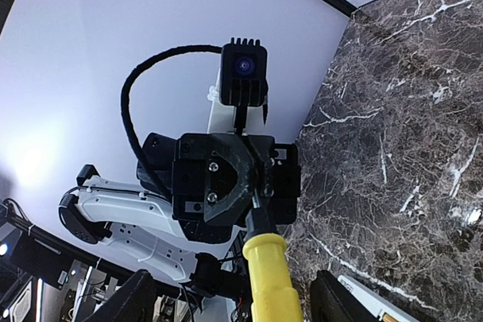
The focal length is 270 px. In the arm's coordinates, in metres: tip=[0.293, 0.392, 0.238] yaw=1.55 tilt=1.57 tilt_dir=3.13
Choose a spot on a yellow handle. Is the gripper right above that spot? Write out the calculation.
Yellow handle: at (270, 289)
Where the gripper would land: (471, 316)
Offset right in the picture ≈ 0.011 m (measured in the arm's xy plane; from this camera angle, the point appears left of the landing spot)
Offset up in the picture ≈ -0.007 m (measured in the arm's xy plane; from this camera angle, the point appears above the landing spot)
Picture right, in the arm's axes = (cos(yaw), sin(yaw)) = (cos(1.55), sin(1.55)) = (0.021, 1.000)
Picture up, in the arm's axes = (-sin(yaw), cos(yaw)) = (-1.000, 0.021)
Move = offset right · picture right + offset up · picture up = 0.011 · (0.021, 1.000) + (-0.007) · (-1.000, 0.021) = (0.007, 0.011) m
Target = tip + move = (0.293, 0.392) + (0.007, 0.011) = (0.300, 0.403) m
Length of the move = √(0.007² + 0.011²) = 0.013 m
Lined up (within 0.02 m)? 0.013 < 0.02, so yes
